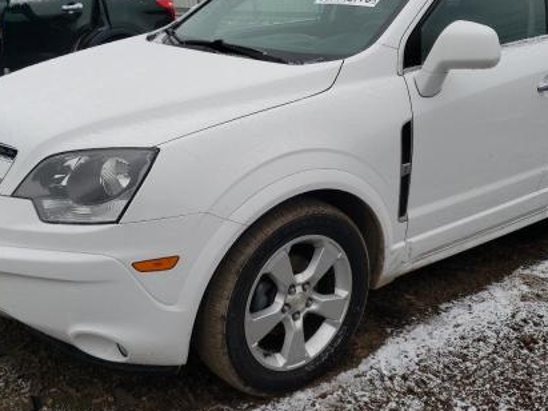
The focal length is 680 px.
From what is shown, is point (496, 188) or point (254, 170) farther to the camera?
point (496, 188)

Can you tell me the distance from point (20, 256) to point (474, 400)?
1678mm

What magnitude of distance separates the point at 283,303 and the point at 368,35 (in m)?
1.11

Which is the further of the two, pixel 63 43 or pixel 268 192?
pixel 63 43

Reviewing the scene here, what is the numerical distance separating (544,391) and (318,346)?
0.89m

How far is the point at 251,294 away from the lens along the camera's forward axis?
2.33m

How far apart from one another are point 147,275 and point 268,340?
0.74m

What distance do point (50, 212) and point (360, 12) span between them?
58.7 inches

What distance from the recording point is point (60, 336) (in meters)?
2.25

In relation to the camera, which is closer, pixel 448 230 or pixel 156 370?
pixel 156 370

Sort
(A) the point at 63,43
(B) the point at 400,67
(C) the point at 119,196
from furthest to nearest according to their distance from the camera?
1. (A) the point at 63,43
2. (B) the point at 400,67
3. (C) the point at 119,196

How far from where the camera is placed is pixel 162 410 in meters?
2.48

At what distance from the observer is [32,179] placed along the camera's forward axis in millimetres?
2200

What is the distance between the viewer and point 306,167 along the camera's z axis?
234 centimetres

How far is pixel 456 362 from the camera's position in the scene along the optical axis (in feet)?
9.00

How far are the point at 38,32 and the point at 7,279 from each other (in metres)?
5.01

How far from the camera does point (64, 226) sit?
212 cm

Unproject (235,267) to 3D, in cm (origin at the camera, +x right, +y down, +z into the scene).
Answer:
(-13, 21, 225)

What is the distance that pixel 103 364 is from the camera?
2.25 m

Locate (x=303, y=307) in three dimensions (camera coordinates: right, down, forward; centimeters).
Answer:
(11, 38, 252)

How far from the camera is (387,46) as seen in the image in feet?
8.57

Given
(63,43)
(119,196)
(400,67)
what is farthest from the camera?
(63,43)

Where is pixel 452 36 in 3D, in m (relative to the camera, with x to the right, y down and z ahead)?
(0.67, -0.63, 2.50)
